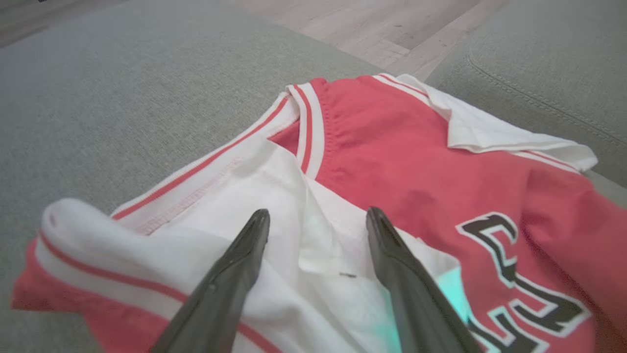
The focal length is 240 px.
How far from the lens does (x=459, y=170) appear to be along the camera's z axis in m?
0.134

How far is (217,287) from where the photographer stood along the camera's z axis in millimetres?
68

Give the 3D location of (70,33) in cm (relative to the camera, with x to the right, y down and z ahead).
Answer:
(-29.5, -19.6, 27.1)

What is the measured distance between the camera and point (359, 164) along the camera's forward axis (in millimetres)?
139

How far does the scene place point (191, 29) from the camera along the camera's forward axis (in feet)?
0.846

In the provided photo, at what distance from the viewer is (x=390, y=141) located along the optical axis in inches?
5.92

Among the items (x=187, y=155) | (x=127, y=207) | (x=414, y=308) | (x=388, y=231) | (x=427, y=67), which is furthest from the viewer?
(x=427, y=67)

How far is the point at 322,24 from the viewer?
1039 millimetres

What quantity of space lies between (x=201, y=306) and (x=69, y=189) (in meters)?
0.139

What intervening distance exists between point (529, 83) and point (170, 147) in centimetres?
37.0

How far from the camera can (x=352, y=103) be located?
0.543ft

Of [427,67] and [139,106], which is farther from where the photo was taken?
[427,67]

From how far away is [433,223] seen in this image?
11.2 centimetres

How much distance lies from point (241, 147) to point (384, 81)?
12.3 cm

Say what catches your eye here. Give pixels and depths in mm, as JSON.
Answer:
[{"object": "garment", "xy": [392, 147], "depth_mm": 147}]

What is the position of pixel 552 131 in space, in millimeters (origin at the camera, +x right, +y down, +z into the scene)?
(266, -72, 259)

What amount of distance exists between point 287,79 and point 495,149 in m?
0.158

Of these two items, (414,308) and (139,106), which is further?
(139,106)
